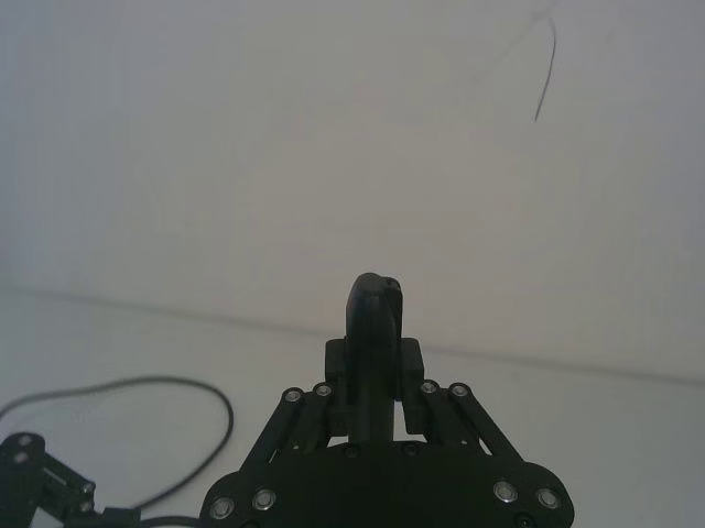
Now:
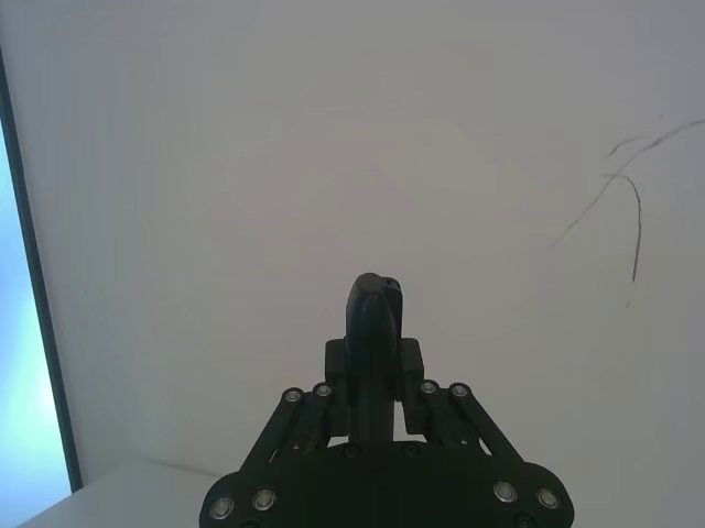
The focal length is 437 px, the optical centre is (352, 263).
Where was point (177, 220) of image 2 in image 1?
[67, 0]
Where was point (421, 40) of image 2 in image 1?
out of view
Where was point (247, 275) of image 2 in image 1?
[156, 79]
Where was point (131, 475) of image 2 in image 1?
[9, 298]
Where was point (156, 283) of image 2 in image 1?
[39, 79]
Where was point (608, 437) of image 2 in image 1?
[487, 256]
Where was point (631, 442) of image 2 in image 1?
[503, 260]
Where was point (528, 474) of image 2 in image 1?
on the gripper
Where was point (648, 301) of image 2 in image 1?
[541, 137]
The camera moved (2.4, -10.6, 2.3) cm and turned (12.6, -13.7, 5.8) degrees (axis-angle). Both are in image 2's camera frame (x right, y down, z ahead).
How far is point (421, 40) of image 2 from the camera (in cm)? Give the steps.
Same point in image 1: out of view, so can't triangulate
Depth ~ 47.9 cm
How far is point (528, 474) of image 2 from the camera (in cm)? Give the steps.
Same point in image 1: it moves with the camera, so can't triangulate
Depth ~ 10.5 cm
